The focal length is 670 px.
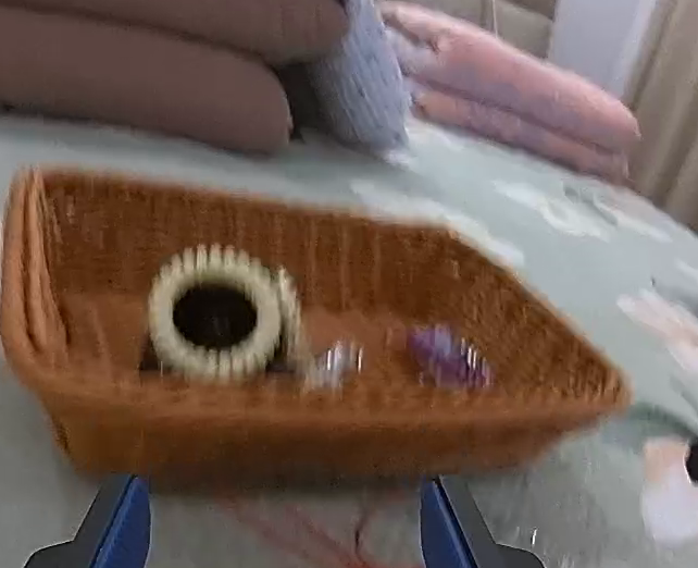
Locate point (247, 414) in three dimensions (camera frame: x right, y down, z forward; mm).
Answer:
(-31, 40, 203)

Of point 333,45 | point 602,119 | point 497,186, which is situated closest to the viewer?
point 333,45

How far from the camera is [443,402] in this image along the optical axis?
250mm

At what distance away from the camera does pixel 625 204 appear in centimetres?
140.3

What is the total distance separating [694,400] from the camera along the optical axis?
511mm

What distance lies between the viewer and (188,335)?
0.870 ft

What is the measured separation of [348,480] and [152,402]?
0.402 feet

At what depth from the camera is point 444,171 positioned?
0.965 metres

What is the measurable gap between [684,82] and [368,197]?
1.873 metres

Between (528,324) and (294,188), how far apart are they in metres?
0.327

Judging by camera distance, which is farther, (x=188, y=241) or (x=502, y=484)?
(x=188, y=241)

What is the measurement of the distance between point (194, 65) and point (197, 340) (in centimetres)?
45.7

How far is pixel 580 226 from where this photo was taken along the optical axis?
3.190 ft

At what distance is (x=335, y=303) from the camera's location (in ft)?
1.352

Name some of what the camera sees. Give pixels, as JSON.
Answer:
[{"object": "brown wicker basket", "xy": [306, 441]}, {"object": "cream coil hair tie", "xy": [224, 316]}, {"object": "purple bracelet", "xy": [447, 354]}]

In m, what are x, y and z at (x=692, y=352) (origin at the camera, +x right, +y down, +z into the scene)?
(0.356, 0.066, 0.629)

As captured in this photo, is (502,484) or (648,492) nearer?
(502,484)

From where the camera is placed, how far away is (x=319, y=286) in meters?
0.405
